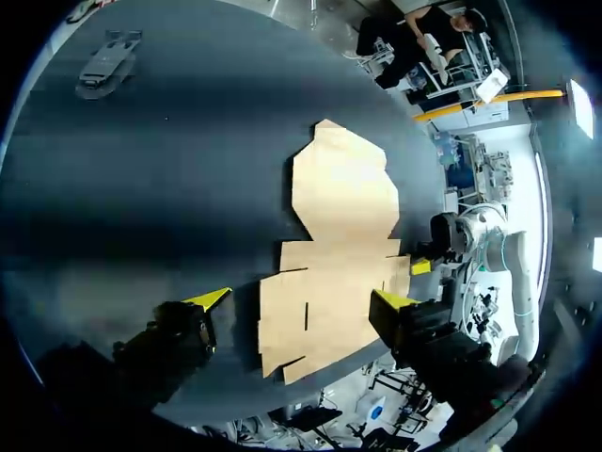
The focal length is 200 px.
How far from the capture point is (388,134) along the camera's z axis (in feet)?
1.313

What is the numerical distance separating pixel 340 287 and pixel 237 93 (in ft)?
1.004

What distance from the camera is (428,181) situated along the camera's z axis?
0.549 metres

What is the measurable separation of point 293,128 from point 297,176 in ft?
0.227

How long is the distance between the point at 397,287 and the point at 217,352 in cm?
37.6

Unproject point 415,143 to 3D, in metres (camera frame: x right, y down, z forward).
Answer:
(0.344, -0.236, 0.504)

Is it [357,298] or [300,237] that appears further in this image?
[357,298]

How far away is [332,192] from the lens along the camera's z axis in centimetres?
27.9

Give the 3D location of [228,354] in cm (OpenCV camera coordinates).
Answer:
(-8.8, 15.8, 18.4)

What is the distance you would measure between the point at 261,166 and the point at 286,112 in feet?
0.297

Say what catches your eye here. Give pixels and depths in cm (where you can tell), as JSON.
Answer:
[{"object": "grey metal phone stand", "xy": [106, 63]}, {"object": "box", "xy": [343, 188], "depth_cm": 29.4}]

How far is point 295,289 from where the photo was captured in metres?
0.239

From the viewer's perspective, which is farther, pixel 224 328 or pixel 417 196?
pixel 417 196

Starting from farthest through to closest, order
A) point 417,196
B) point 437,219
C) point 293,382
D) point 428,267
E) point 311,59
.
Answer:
point 417,196 → point 437,219 → point 428,267 → point 311,59 → point 293,382

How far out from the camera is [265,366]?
20.5 centimetres

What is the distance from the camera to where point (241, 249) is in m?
0.204

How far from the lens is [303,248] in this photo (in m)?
0.247

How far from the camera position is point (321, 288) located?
26.4 centimetres
